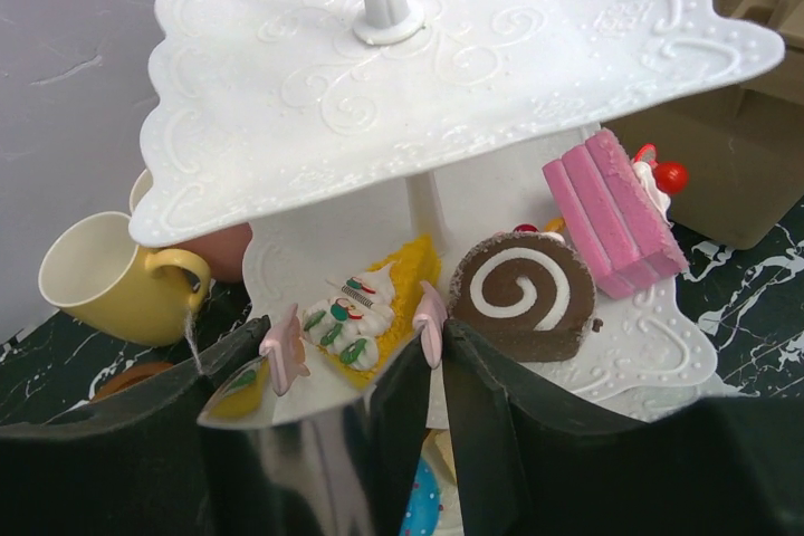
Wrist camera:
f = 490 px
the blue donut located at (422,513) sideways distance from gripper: 0.032 m right
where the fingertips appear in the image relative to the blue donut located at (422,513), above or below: above
